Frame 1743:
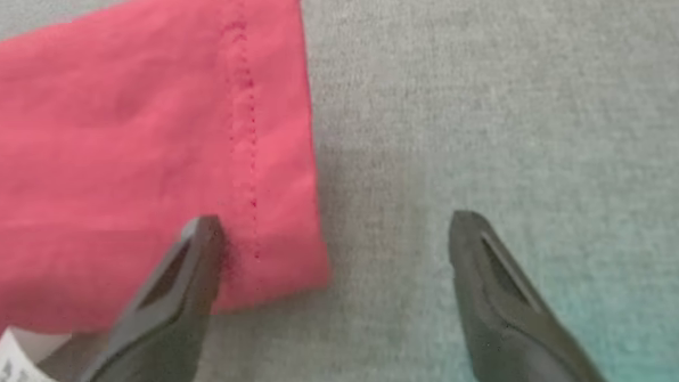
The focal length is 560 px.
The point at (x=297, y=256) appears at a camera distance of 10.1 centimeters.
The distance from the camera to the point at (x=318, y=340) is 10.9 centimeters.
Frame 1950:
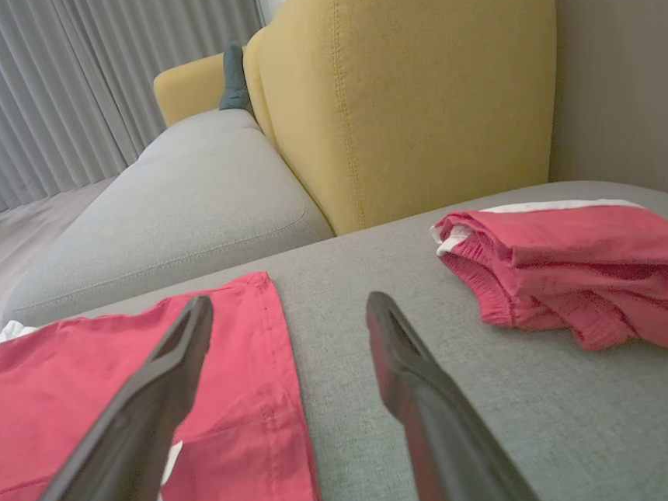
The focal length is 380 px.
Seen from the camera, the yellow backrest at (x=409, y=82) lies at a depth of 48.5 centimeters.
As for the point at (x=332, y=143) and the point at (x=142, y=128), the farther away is the point at (x=142, y=128).
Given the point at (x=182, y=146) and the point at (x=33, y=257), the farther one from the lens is the point at (x=33, y=257).
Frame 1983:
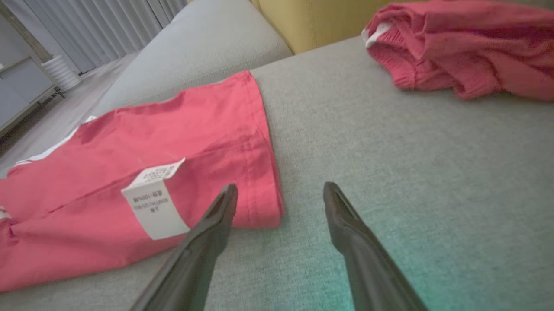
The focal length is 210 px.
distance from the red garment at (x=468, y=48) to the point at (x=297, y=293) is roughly 19.0 centimeters
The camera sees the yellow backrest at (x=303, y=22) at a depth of 44.5 centimeters.
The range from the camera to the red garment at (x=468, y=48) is 13.7 centimeters.
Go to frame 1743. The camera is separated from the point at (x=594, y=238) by 11.2 centimeters.
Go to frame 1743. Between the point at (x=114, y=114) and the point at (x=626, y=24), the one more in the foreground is the point at (x=114, y=114).
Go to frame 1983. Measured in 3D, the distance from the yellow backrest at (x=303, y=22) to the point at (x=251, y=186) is 45.6 centimeters.
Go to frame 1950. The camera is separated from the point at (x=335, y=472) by 17.5 centimeters.
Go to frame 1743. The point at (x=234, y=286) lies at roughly 10.4 centimeters from the camera.
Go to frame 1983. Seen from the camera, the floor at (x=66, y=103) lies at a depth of 224.4 centimeters.
